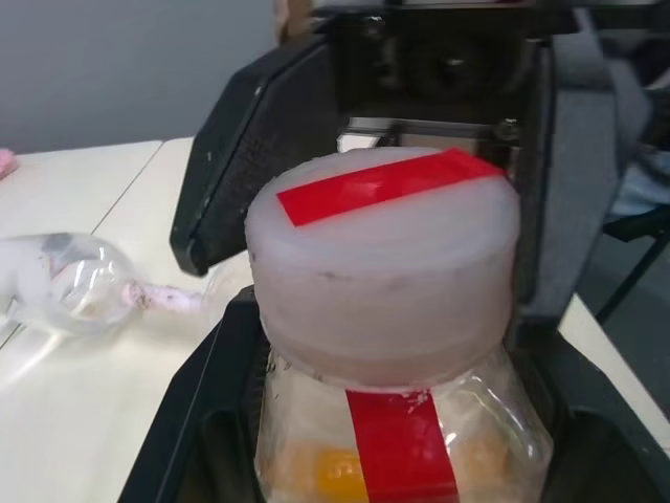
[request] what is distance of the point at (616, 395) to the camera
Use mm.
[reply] 63 millimeters.
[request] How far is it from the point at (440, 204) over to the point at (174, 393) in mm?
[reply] 49 millimeters.
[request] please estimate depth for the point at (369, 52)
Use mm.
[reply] 103 millimeters.
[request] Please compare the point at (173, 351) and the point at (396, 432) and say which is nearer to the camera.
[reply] The point at (396, 432).
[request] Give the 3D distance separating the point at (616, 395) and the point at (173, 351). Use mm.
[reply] 239 millimeters.
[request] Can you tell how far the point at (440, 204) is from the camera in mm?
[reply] 60 millimeters.
